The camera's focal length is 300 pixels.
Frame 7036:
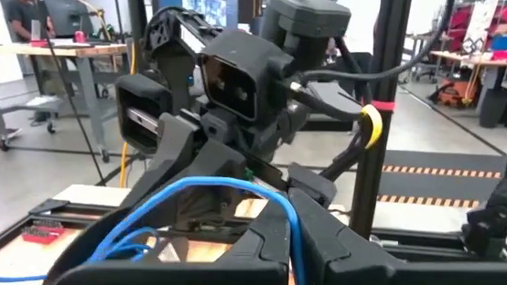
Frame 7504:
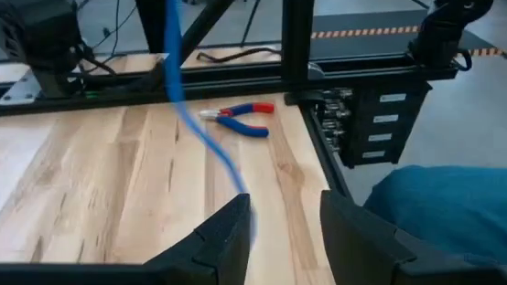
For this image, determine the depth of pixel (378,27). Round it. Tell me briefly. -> Somewhere near 239 cm.
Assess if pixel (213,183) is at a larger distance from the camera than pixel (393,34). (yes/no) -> no
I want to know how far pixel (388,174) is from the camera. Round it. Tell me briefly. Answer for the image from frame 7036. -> 232 cm or so.
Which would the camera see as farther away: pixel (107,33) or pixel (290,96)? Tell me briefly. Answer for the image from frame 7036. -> Probably pixel (107,33).
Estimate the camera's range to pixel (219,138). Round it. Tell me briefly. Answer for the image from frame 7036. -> I'd estimate 21 cm.
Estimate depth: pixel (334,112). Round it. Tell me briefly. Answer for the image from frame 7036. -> Pixel (334,112) sits about 20 cm away.
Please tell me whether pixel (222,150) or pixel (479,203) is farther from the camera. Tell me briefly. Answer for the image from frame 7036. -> Pixel (479,203) is farther.
